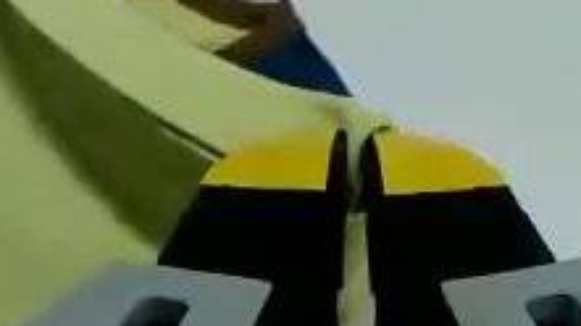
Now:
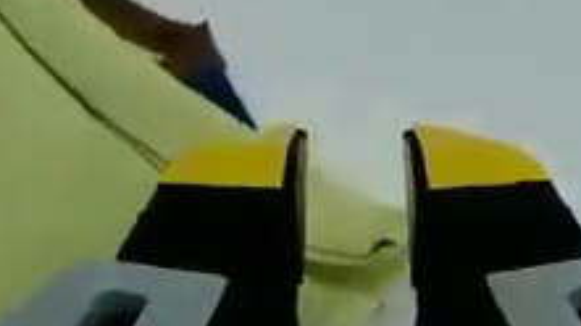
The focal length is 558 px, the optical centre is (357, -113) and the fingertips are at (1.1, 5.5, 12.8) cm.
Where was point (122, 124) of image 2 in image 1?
[181, 122]
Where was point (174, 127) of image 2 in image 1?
[235, 119]
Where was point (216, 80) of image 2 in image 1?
[300, 47]
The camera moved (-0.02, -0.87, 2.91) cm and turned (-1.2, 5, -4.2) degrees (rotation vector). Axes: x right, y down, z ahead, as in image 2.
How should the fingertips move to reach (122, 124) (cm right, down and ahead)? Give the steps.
Match in image 1: (181, 122)
Lens distortion: too large to triangulate
Depth by eye ≈ 18.8 cm
Right of the camera ≈ -9.1 cm
Down from the camera ≈ 9.2 cm
Offset = (right, down, depth) - fingertips = (-9.1, 9.2, 18.8) - (1.1, 5.5, 12.8) = (-10.2, 3.7, 6.0) cm
Between the fingers? no
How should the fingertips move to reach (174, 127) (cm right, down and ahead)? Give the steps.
Match in image 1: (235, 119)
Lens distortion: too large to triangulate
Depth by eye ≈ 18.7 cm
Right of the camera ≈ -6.8 cm
Down from the camera ≈ 9.0 cm
Offset = (right, down, depth) - fingertips = (-6.8, 9.0, 18.7) - (1.1, 5.5, 12.8) = (-7.9, 3.5, 5.9) cm
Between the fingers? no
